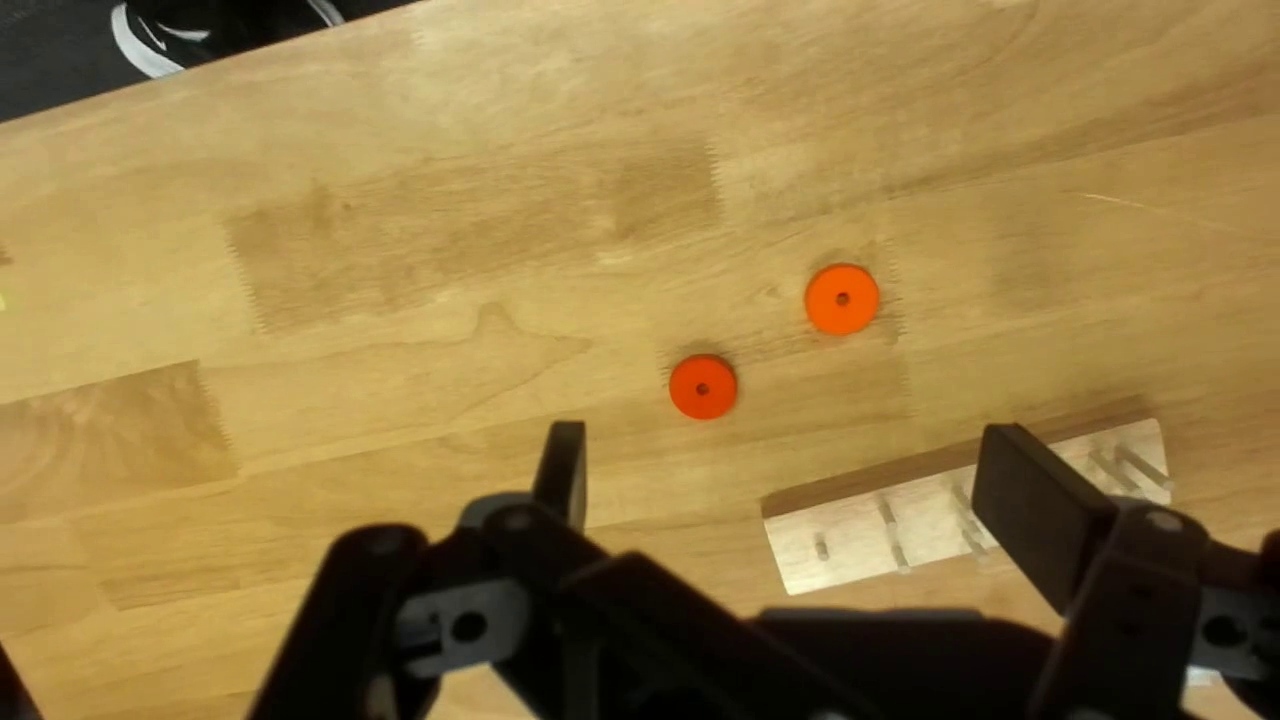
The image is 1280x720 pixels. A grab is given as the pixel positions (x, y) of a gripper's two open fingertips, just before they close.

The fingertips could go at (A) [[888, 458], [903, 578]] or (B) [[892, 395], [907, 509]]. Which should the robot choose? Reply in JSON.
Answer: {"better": "A", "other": "finger_hits_object"}

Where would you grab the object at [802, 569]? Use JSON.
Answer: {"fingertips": [[852, 471], [886, 580]]}

